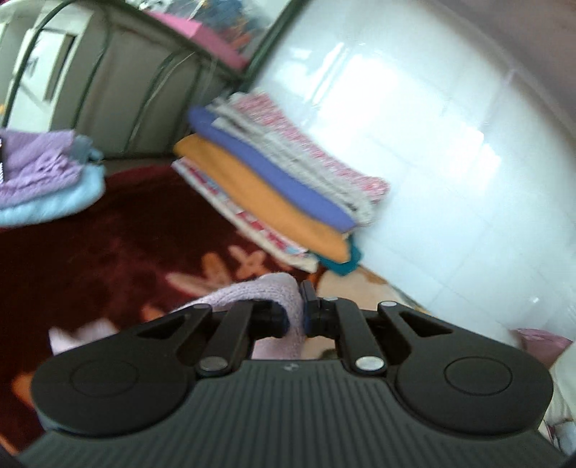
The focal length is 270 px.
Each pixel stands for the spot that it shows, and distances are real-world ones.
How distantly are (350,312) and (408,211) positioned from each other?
29.17 inches

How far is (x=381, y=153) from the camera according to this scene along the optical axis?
73.1 centimetres

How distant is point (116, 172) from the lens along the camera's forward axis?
1.331ft

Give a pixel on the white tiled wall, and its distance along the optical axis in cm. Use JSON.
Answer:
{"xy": [432, 143], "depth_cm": 68.4}

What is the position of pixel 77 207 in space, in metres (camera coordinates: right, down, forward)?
(-0.272, -0.017, 0.260)

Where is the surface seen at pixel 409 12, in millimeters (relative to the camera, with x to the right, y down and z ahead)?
(373, -661, 587)

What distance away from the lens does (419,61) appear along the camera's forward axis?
0.63 meters

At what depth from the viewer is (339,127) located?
744mm

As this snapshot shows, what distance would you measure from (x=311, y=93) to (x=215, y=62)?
30.7cm

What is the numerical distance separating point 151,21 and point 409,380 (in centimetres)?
55.7

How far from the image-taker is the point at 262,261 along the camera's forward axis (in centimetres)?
51.9

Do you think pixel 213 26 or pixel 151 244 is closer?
pixel 151 244

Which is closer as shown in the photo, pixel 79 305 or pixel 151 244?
pixel 79 305

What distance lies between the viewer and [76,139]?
301 millimetres

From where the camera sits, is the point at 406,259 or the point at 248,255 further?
the point at 406,259

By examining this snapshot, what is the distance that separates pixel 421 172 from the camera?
28.11 inches

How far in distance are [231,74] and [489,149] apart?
798 millimetres

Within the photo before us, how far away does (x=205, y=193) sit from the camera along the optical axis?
0.54 metres
